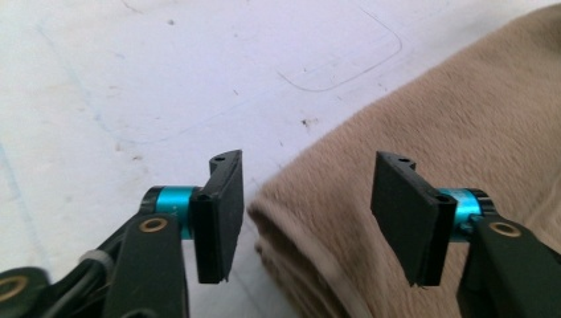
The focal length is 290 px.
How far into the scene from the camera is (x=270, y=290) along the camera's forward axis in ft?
0.472

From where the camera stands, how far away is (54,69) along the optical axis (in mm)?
205

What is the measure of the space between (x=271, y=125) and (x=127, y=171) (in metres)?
0.097

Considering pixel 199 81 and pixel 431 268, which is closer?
pixel 431 268

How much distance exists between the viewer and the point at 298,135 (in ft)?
0.666

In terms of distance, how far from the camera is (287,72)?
238 millimetres

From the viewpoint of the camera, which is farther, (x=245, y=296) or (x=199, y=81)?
(x=199, y=81)

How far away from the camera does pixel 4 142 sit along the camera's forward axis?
0.554 feet

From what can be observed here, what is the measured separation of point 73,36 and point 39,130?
0.312 ft

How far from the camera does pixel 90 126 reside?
18.3cm

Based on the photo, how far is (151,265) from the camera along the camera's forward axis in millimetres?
56

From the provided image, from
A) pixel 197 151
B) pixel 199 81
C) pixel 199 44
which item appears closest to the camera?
pixel 197 151

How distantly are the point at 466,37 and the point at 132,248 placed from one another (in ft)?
1.232

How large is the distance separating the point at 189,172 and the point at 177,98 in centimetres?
6.3

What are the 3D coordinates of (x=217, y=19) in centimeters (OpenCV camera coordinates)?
(-5.8, -12.9, 26.5)

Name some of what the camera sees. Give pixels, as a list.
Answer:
- towel (463, 133)

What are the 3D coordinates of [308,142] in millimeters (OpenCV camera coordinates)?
(20, -12, 201)

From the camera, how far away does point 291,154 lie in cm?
19.3
